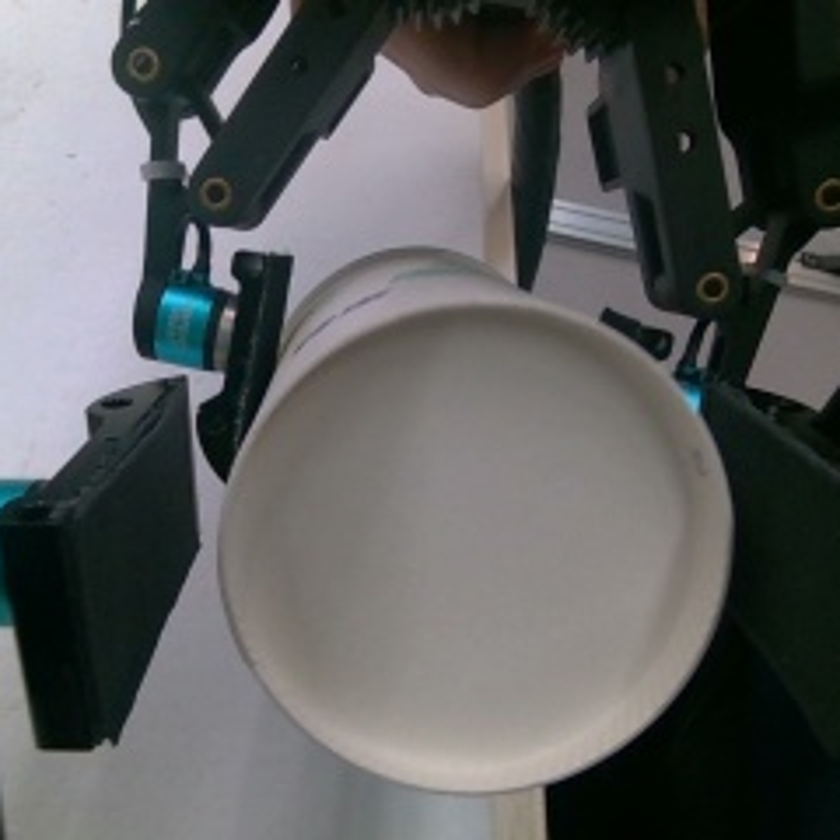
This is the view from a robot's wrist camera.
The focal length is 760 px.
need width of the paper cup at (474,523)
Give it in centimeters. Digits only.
5.1
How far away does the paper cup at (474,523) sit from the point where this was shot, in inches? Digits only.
3.0
